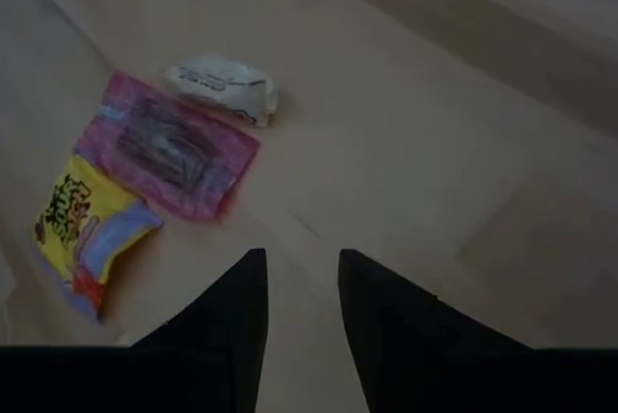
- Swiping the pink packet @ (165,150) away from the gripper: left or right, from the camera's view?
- Left
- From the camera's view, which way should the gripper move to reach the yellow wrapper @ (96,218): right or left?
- Left
